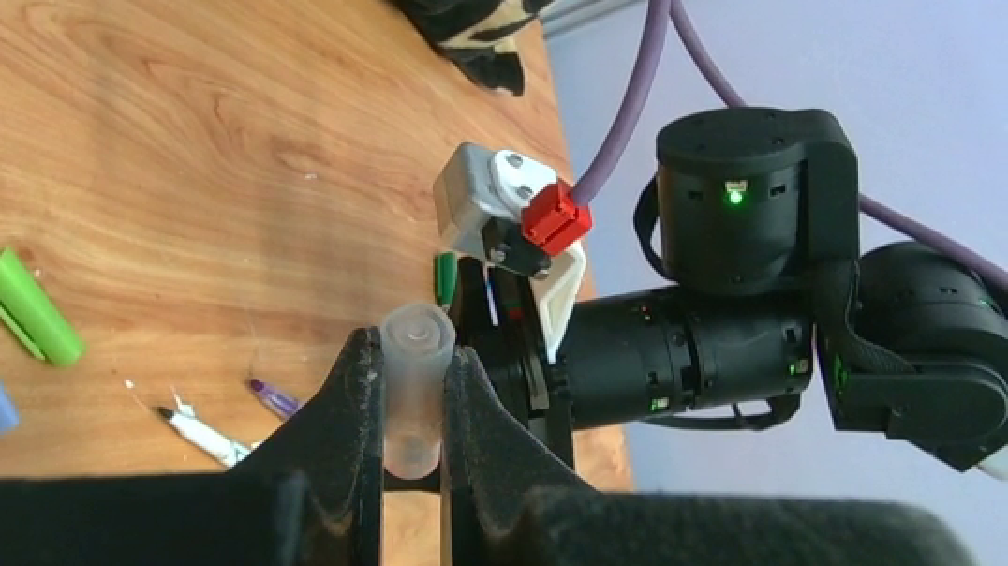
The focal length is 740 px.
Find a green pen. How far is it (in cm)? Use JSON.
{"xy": [6, 285], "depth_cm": 22.5}
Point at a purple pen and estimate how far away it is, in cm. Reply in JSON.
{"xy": [278, 400], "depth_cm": 32.3}
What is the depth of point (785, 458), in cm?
78.3
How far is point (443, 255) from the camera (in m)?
0.508
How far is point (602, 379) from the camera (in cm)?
29.9
